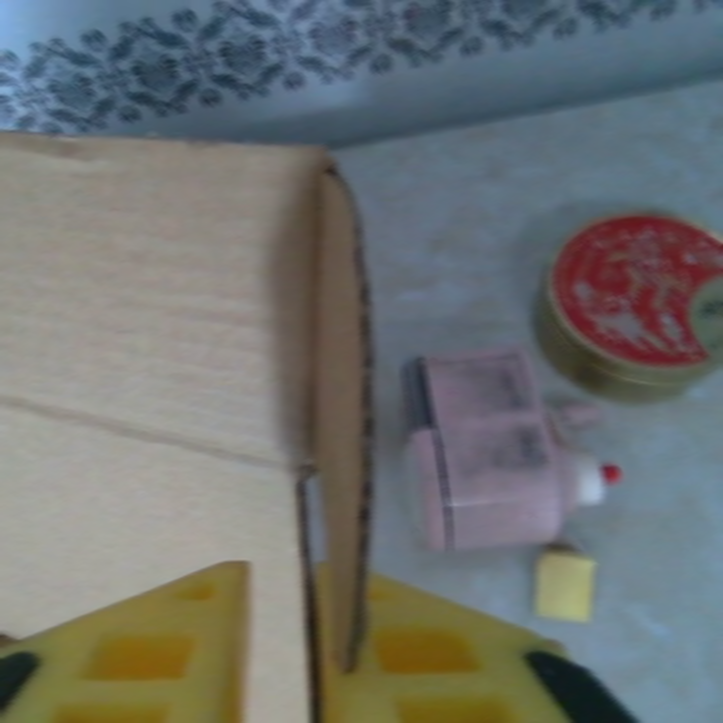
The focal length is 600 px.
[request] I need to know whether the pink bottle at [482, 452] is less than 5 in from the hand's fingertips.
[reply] Nope.
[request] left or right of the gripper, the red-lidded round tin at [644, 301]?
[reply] right
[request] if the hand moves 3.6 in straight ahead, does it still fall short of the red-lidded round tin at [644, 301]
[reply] Yep.
